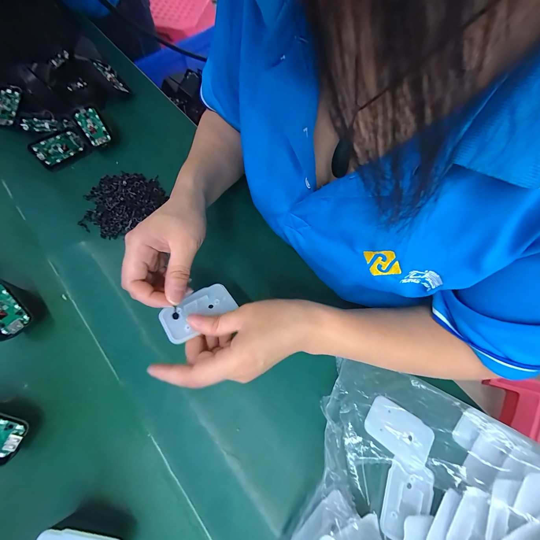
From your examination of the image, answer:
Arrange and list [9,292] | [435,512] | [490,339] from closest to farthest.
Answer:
[490,339], [435,512], [9,292]

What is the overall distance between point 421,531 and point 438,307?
21.0 cm

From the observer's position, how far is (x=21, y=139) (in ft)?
1.240

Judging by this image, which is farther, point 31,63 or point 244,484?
point 31,63

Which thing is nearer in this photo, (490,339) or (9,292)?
(490,339)

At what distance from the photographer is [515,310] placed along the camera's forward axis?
0.594 ft

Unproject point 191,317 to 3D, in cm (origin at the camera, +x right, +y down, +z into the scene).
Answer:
(-7.0, 4.3, 21.4)

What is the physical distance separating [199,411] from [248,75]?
33.1 centimetres

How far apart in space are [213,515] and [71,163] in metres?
0.506

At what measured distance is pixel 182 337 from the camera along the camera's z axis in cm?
21.7

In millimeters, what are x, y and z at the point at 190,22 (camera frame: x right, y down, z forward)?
(-331, -1032, 995)

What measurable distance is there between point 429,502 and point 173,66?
1.112 m

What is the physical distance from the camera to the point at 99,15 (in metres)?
0.529

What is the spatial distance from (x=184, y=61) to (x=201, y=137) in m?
0.702

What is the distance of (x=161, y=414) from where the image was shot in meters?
0.259

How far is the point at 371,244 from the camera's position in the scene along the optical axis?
0.183 metres

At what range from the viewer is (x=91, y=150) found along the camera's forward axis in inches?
15.27

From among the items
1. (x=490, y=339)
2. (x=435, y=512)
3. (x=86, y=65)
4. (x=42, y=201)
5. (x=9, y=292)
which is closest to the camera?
(x=490, y=339)

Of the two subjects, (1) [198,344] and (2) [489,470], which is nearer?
(1) [198,344]

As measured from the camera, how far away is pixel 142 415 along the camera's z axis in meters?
0.263

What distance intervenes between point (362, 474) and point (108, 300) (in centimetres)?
35.6

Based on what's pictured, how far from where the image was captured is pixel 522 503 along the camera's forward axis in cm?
21.1

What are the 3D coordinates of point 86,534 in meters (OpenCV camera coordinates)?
(-0.159, 0.229, 0.207)
